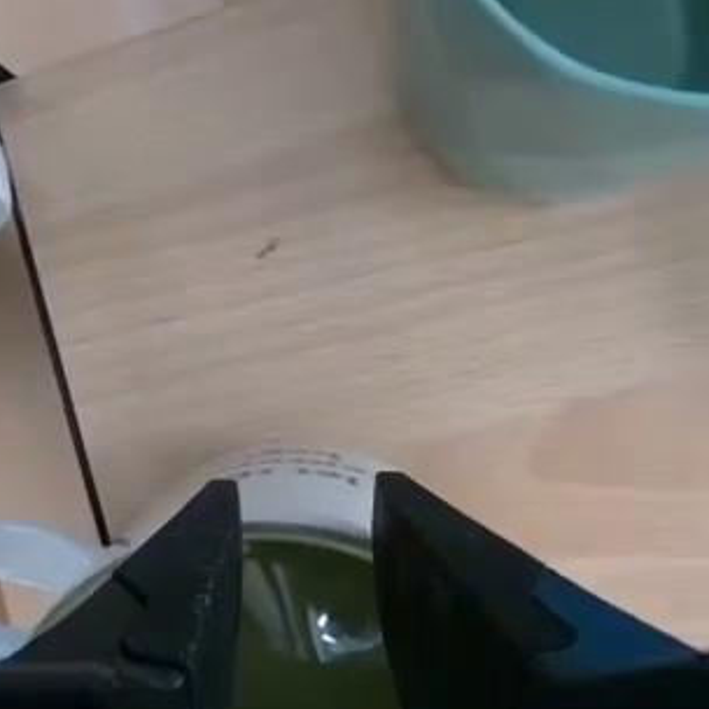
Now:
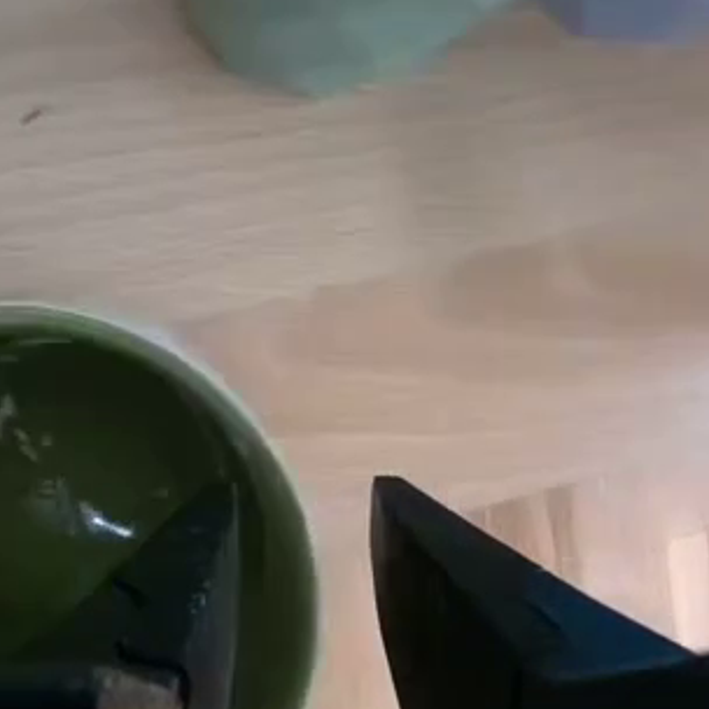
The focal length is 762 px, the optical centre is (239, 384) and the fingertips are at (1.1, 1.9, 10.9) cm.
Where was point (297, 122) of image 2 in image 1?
[534, 230]
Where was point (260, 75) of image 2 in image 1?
[493, 189]
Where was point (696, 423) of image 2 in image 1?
out of view
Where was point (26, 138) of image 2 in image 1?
[262, 271]
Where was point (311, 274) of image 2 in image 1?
[556, 387]
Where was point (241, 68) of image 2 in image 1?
[471, 181]
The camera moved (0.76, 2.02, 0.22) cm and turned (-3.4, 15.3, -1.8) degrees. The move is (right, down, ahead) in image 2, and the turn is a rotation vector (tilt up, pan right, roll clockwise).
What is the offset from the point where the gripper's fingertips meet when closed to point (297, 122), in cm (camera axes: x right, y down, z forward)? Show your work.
Same point in image 1: (534, 230)
Lens distortion: small
Without the rotation = (534, 230) rotated by (3.4, -15.3, 1.8) degrees = (325, 199)
Parallax in y = 199 − 122 = 77 px
Pixels from centre = 199 − 384 = -185 px
Depth = (focal length × move down − pixels from centre × move ahead) ÷ parallax = (762 × 2.02 − (-185) × 0.22) ÷ 77 = (1539.24 − (-40.7)) ÷ 77 = 1579.94 ÷ 77 = 20.5 cm
Right of the camera = (x − centre x) × depth ÷ focal length = (297 − 239) × 20.5 ÷ 762 = 1.6 cm
Down from the camera = (y − centre y) × depth ÷ focal length = (122 − 384) × 20.5 ÷ 762 = -7.0 cm
Offset = (right, down, depth) − fingertips = (1.6, -7.0, 20.5) − (1.1, 1.9, 10.9) = (0.5, -8.9, 9.6) cm
Between the fingers? no
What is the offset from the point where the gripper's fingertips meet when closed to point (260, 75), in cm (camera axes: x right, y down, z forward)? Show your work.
Same point in image 1: (493, 189)
Lens distortion: small
Without the rotation = (493, 189) rotated by (3.4, -15.3, 1.8) degrees = (289, 156)
Parallax in y = 156 − 75 = 81 px
Pixels from centre = 156 − 384 = -228 px
Depth = (focal length × move down − pixels from centre × move ahead) ÷ parallax = (762 × 2.02 − (-228) × 0.22) ÷ 81 = (1539.24 − (-50.16)) ÷ 81 = 1589.4 ÷ 81 = 19.6 cm
Right of the camera = (x − centre x) × depth ÷ focal length = (260 − 239) × 19.6 ÷ 762 = 0.5 cm
Down from the camera = (y − centre y) × depth ÷ focal length = (75 − 384) × 19.6 ÷ 762 = -7.9 cm
Offset = (right, down, depth) − fingertips = (0.5, -7.9, 19.6) − (1.1, 1.9, 10.9) = (-0.6, -9.8, 8.7) cm
Between the fingers? no
